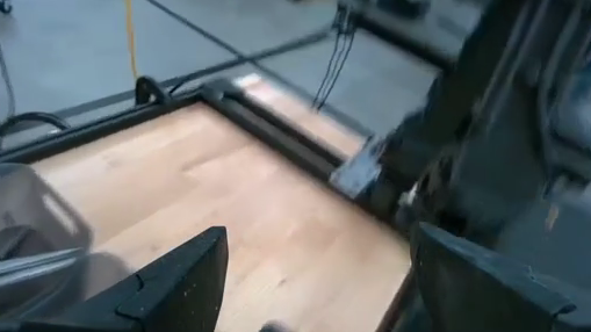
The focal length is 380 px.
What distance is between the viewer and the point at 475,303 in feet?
0.255

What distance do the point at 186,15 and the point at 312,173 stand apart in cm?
319.3

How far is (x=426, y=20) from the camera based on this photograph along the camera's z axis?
102.3 centimetres

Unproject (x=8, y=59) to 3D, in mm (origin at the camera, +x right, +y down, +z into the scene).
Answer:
(-1669, -618, 2115)

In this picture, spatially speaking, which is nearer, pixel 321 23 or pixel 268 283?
pixel 268 283

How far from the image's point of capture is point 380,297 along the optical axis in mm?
463

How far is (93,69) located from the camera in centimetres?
227.6

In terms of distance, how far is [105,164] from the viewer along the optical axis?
497mm

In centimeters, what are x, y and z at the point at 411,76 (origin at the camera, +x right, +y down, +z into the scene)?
(107.0, -83.1, 352.0)

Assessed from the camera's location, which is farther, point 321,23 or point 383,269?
point 321,23

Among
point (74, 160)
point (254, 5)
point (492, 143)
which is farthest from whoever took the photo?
point (254, 5)

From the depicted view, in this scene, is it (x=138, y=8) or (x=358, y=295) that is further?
(x=138, y=8)

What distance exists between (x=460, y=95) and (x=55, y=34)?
283.9 cm

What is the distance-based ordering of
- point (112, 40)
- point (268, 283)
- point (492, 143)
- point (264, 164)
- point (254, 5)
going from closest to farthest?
point (492, 143) → point (268, 283) → point (264, 164) → point (112, 40) → point (254, 5)

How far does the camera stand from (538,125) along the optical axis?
10.37 inches

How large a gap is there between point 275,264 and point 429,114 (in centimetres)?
26.7

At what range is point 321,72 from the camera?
3113mm

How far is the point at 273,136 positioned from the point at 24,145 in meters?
0.350

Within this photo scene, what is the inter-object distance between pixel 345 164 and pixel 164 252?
319 millimetres

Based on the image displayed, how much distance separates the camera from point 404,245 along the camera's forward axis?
54.5 cm

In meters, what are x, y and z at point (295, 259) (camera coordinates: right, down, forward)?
(-0.001, 0.117, 0.471)

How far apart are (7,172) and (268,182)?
321mm

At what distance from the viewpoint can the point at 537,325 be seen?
6.2cm
